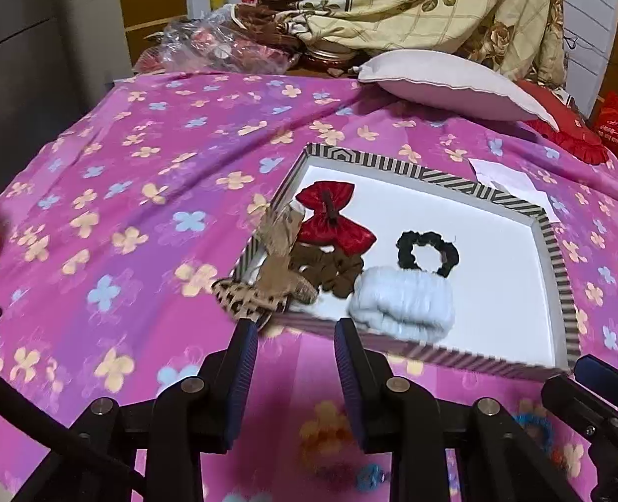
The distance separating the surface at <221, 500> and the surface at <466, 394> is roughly 207 millimetres.
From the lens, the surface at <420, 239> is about 302 millimetres away.
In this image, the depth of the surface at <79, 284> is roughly 256 millimetres.
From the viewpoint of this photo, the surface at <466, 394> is 211 millimetres away.
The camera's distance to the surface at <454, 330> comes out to 248 millimetres.
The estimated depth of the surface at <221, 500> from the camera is 155 millimetres.
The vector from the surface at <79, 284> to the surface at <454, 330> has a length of 375 millimetres.
